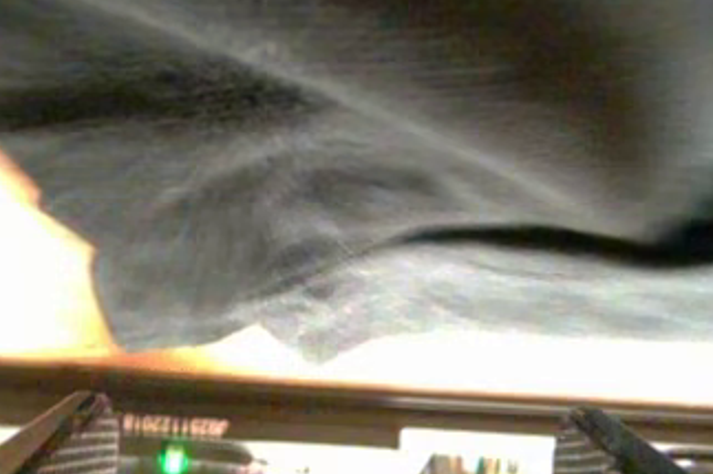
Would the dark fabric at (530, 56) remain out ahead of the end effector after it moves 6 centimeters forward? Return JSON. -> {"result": false}
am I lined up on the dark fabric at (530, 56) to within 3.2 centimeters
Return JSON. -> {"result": false}
